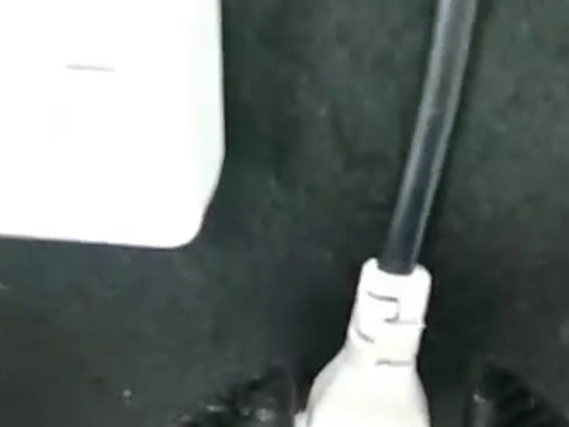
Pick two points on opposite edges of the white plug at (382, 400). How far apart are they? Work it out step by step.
Physical size ≈ 1.8 cm
Opposite edges: (311, 393), (427, 405)
Size in pixels = sqrt((427 - 311)^2 + (405 - 393)^2) = 117 px
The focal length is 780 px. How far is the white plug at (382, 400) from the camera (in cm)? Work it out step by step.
Depth = focal length * physical size / size in pixels = 780 * 1.8 / 117 = 12.0 cm
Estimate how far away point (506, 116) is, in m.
0.099
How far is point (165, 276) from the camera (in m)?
0.115
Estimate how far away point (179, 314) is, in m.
0.119
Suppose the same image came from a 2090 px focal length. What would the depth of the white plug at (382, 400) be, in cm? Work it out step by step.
Depth = focal length * physical size / size in pixels = 2090 * 1.8 / 117 = 32.2 cm
